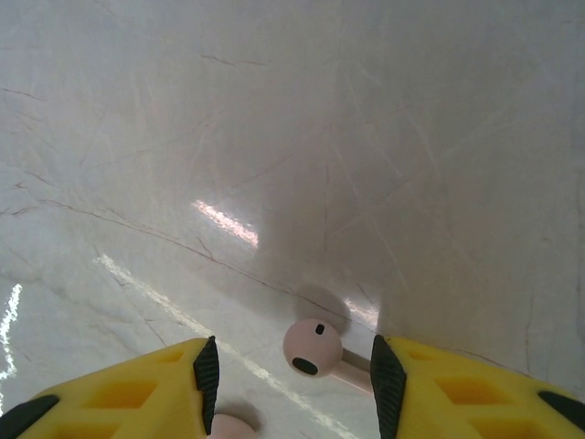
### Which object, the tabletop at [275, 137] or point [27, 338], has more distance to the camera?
point [27, 338]

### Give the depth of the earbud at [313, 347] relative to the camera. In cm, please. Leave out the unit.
9.4

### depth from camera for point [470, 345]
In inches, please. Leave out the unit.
3.5

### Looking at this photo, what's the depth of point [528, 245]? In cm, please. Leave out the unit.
7.7

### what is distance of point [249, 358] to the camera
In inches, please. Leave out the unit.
4.5

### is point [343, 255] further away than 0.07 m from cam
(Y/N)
Y.

